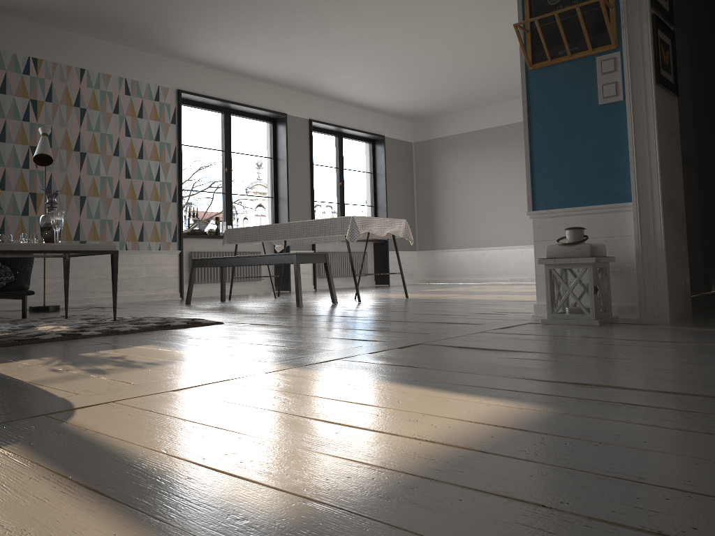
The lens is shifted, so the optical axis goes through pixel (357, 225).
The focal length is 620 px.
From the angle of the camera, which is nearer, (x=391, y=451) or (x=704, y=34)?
(x=391, y=451)

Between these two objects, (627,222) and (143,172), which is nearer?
(627,222)

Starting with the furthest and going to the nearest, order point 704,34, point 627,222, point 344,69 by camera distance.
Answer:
point 344,69 > point 704,34 > point 627,222

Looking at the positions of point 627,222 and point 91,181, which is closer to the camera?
point 627,222

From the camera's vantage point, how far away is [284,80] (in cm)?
876

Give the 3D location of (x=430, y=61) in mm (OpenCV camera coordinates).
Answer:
(958, -2165, 8115)

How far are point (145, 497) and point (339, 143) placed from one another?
9.61 metres

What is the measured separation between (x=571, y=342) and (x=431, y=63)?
6.43 m

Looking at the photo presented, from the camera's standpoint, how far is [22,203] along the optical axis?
20.7 feet

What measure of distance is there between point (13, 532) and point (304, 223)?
5.26 metres

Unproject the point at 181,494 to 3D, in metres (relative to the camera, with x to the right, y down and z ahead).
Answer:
(-0.24, 0.37, 0.85)

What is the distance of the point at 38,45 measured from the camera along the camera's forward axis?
654 cm

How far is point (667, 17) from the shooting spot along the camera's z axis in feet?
10.7

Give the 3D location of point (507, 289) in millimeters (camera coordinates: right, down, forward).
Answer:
(1831, 776, 7552)

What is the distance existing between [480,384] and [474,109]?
9.59 meters

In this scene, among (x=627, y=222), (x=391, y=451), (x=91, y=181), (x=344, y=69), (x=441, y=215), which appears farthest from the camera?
(x=441, y=215)

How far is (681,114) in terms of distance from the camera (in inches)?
204

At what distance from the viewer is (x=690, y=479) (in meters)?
0.85

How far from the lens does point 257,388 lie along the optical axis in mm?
1603

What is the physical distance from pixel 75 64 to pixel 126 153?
3.61 feet

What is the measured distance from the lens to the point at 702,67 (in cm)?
589

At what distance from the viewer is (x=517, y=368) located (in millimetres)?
1771

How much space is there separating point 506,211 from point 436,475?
31.6 feet
